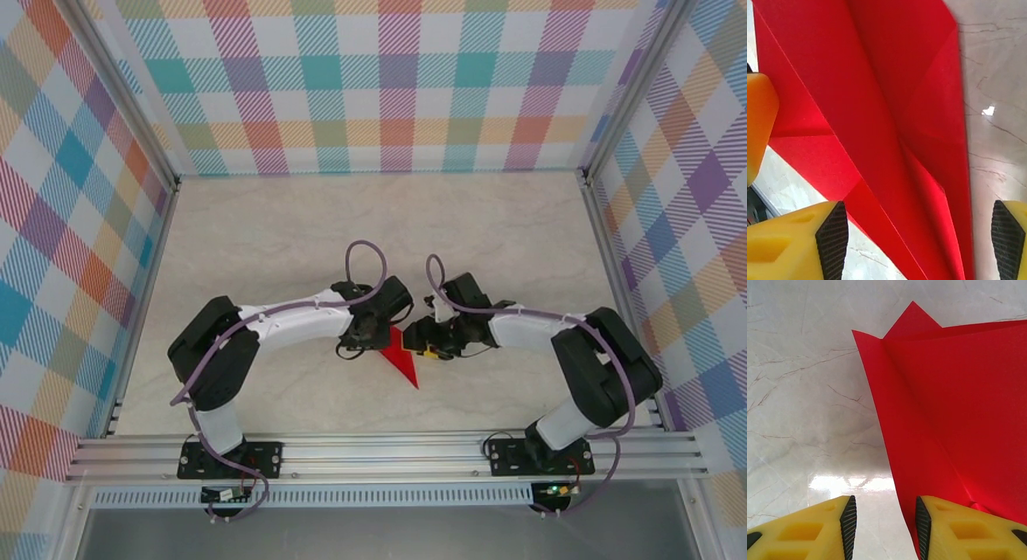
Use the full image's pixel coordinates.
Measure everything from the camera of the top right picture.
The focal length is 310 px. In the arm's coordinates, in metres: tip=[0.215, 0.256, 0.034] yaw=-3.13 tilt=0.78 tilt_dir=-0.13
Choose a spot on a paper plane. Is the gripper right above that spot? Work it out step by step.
Paper plane: pixel (863, 50)
Spot straight below the gripper: (968, 181)
Gap right in the picture ≈ -0.048 m
Gap up in the picture ≈ 0.041 m
Picture right, in the arm's axes = (cos(yaw), sin(yaw)) = (cos(-3.13), sin(-3.13)) = (-1.000, -0.012)
Picture up, in the arm's axes = (-sin(yaw), cos(yaw)) = (0.012, -1.000)
Move = gap right · picture right + gap up · picture up = -0.048 · (-1.000, -0.012) + 0.041 · (0.012, -1.000) = (0.048, -0.040) m
New position = tip + move = (0.215, 0.256) + (0.048, -0.040) = (0.263, 0.216) m
Distance to move = √(0.048² + (-0.040)²) = 0.062 m
Lined up (within 0.02 m)? 0.062 ≥ 0.02, so no
